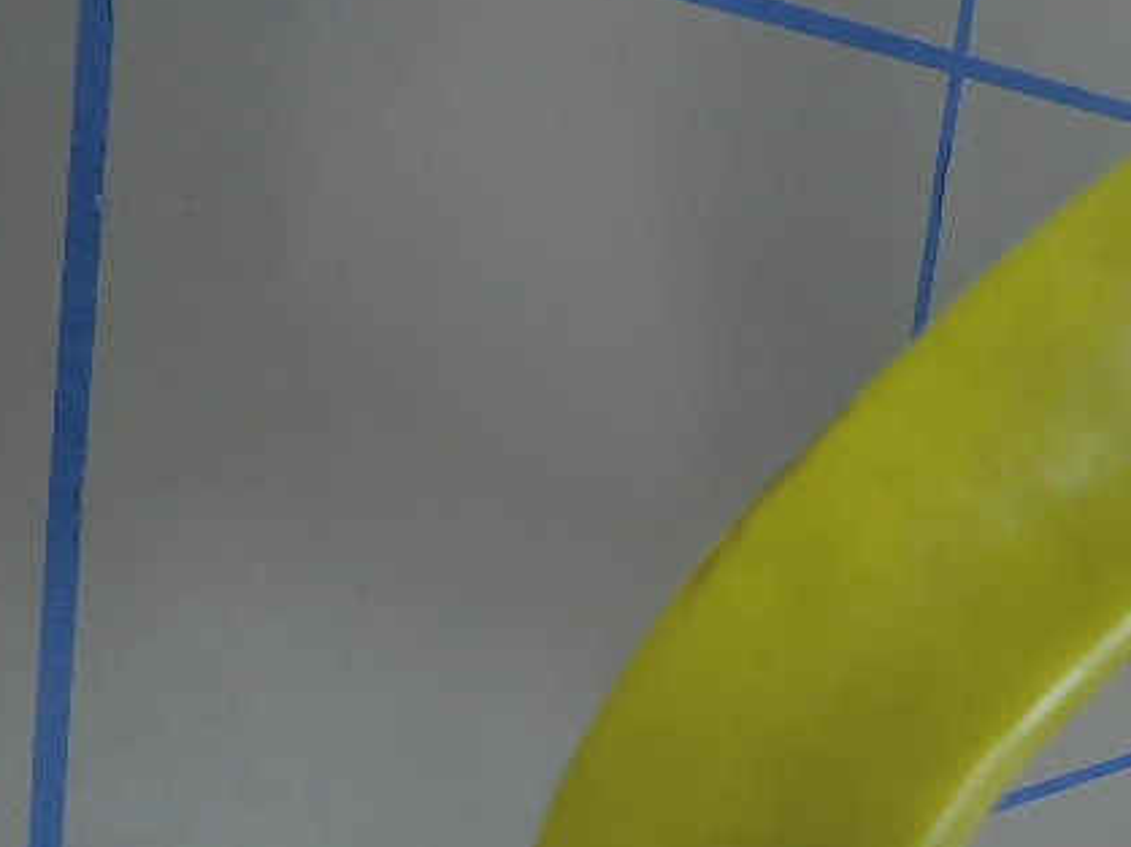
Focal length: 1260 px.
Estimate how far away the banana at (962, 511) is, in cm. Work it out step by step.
Real span ≈ 2.9 cm
Endpoints: (848, 409), (1127, 657)
Apparent span = sqrt((1127 - 848)^2 + (657 - 409)^2) = 373 px
Distance from the camera = focal length * real span / apparent span = 1260 * 2.9 / 373 = 9.8 cm
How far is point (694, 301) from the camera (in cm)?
51.5
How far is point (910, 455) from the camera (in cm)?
10.4
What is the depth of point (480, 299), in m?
0.451
